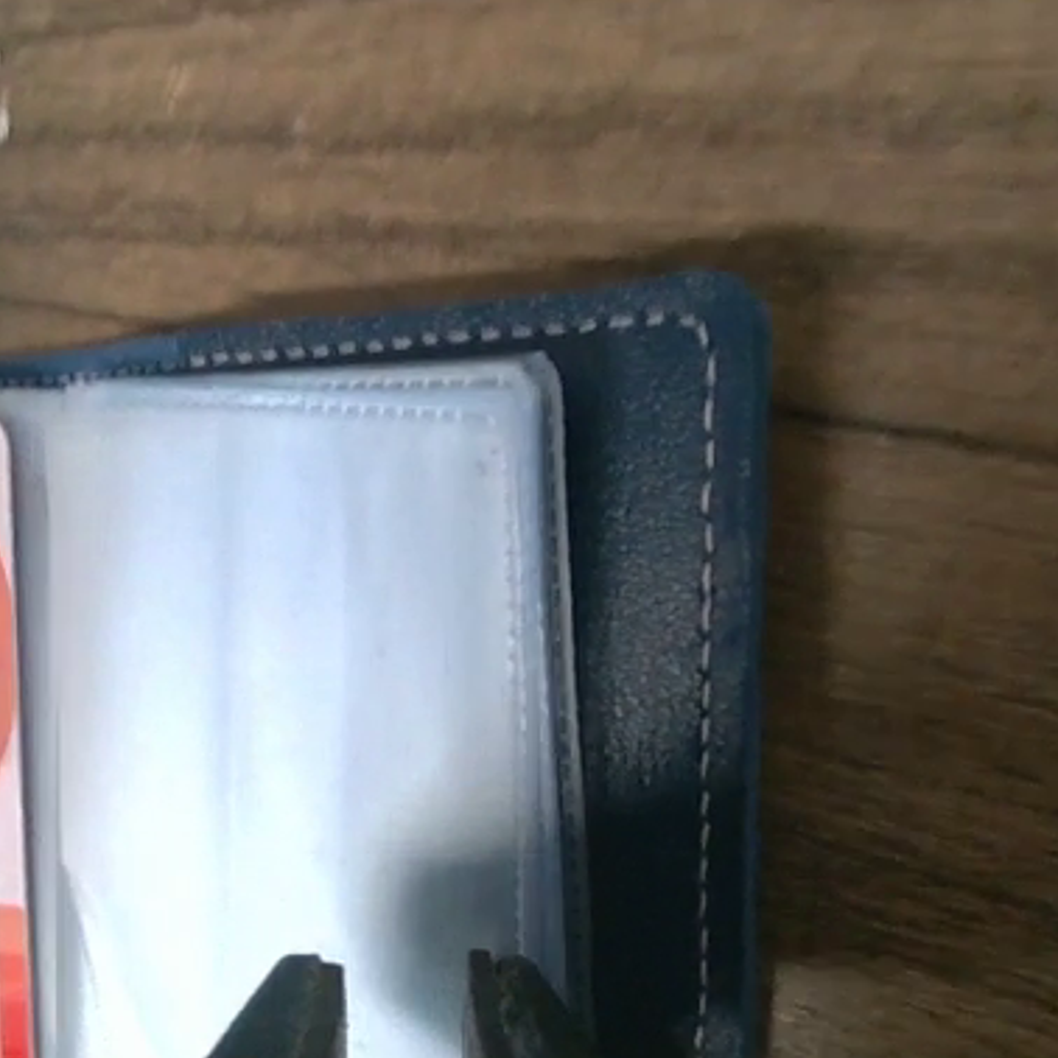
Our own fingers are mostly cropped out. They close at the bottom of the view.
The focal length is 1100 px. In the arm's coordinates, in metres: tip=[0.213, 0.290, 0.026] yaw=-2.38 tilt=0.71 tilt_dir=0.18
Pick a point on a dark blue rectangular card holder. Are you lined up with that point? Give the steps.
Dark blue rectangular card holder: at (661, 356)
Spot straight below the gripper: (423, 1012)
Gap right in the picture: about 0.020 m
Gap up in the picture: about 0.056 m
Picture right, in the arm's axes = (cos(yaw), sin(yaw)) = (cos(-2.38), sin(-2.38)) = (-0.724, -0.690)
Picture up, in the arm's axes = (-sin(yaw), cos(yaw)) = (0.690, -0.724)
Move = gap right * picture right + gap up * picture up = 0.020 * (-0.724, -0.690) + 0.056 * (0.690, -0.724) = (0.024, -0.054) m
New position = tip + move = (0.213, 0.290) + (0.024, -0.054) = (0.237, 0.236) m
Length of the move = sqrt(0.024^2 + (-0.054)^2) = 0.059 m
Lined up (within 0.02 m)? 0.059 >= 0.02, so no
